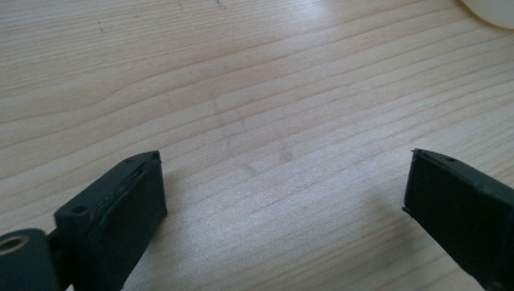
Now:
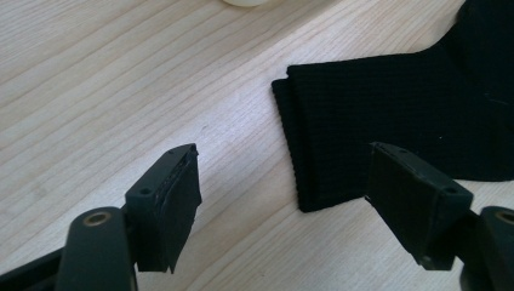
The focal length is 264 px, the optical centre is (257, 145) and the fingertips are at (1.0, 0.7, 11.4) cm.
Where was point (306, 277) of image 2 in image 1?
out of view
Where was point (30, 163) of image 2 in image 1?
[279, 121]
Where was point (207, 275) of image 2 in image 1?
out of view
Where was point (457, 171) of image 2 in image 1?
out of view
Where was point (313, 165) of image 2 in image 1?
out of view
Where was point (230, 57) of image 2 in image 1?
[493, 72]
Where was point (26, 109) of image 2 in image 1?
[281, 71]
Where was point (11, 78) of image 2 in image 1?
[270, 41]
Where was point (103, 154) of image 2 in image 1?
[357, 133]
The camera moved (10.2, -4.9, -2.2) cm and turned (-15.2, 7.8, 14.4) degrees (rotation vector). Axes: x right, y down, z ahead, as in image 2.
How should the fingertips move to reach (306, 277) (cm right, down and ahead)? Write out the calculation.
In image 1: out of view, so can't triangulate
Depth by eye ≈ 13.3 cm
Right of the camera = (x − centre x) × depth ÷ focal length = (306 − 257) × 13.3 ÷ 264 = 2.5 cm
Down from the camera = (y − centre y) × depth ÷ focal length = (277 − 145) × 13.3 ÷ 264 = 6.7 cm
Offset = (right, down, depth) − fingertips = (2.5, 6.7, 13.3) − (1.0, 0.7, 11.4) = (1.5, 6.0, 1.9) cm
Would the fingertips close on that exact spot? no
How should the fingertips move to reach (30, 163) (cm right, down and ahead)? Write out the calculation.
In image 1: (279, 121)
Lens distortion: small
With the camera's turn undone = (279, 121) rotated by (15.2, -7.8, -14.4) degrees = (227, 47)
Disparity in x = 227 − 30 = 197 px
Pixels from centre = 227 − 257 = -30 px
Depth = (focal length × move right − pixels from centre × move ahead) ÷ disparity = (264 × 10.2 − (-30) × (-2.2)) ÷ 197 = (2692.8 − 66) ÷ 197 = 2626.8 ÷ 197 = 13.3 cm
Right of the camera = (x − centre x) × depth ÷ focal length = (30 − 257) × 13.3 ÷ 264 = -11.4 cm
Down from the camera = (y − centre y) × depth ÷ focal length = (163 − 145) × 13.3 ÷ 264 = 0.9 cm
Offset = (right, down, depth) − fingertips = (-11.4, 0.9, 13.3) − (1.0, 0.7, 11.4) = (-12.4, 0.2, 1.9) cm
Would the fingertips close on that exact spot? no
